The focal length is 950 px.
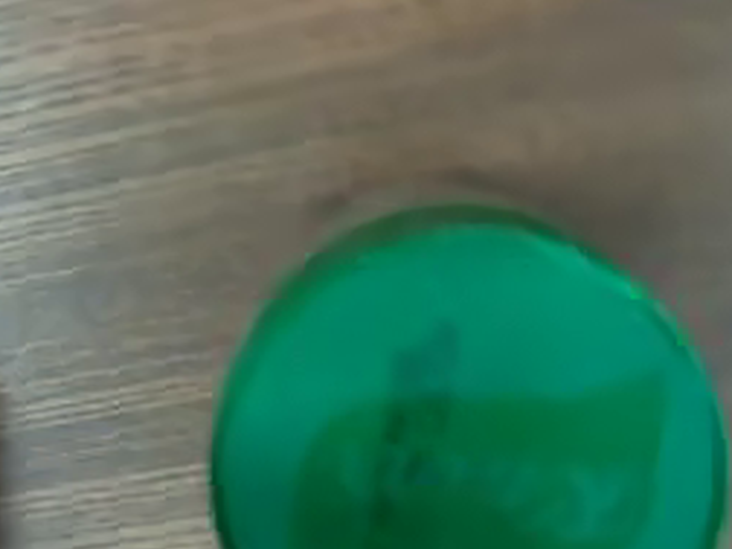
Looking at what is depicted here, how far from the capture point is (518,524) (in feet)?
0.386

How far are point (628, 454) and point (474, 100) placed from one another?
9.8cm

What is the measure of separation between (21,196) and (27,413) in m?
0.049

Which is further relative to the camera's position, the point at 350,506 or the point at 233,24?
the point at 233,24

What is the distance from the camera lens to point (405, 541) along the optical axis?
119 mm

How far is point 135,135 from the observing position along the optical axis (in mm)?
197

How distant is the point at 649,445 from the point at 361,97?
10.4 centimetres

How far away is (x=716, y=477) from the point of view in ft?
0.385

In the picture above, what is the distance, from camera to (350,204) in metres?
0.198

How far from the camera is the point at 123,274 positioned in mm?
202

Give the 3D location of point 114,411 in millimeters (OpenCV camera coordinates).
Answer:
(-56, 31, 207)

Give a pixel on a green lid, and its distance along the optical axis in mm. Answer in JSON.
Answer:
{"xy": [472, 463], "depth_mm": 116}

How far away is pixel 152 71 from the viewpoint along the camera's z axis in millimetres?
195

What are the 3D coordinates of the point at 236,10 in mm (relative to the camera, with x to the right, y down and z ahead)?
(-27, -55, 193)

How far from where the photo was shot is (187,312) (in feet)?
0.666

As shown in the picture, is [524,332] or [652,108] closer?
[524,332]
